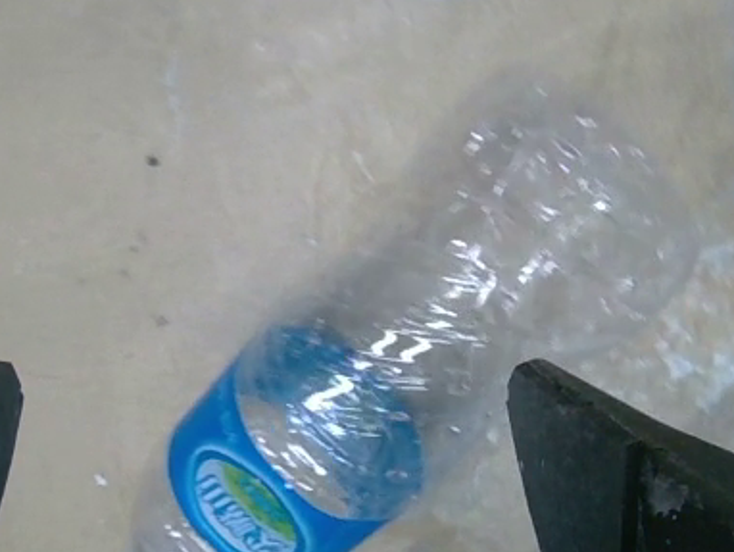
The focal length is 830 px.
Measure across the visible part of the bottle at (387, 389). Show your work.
Actual span ≈ 7.0 cm
Opposite edges: (294, 304), (461, 457)
Apparent span = √((461 - 294)² + (457 - 304)²) = 226 px
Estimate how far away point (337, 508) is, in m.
0.208
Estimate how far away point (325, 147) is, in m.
0.237
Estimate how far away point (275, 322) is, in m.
0.266
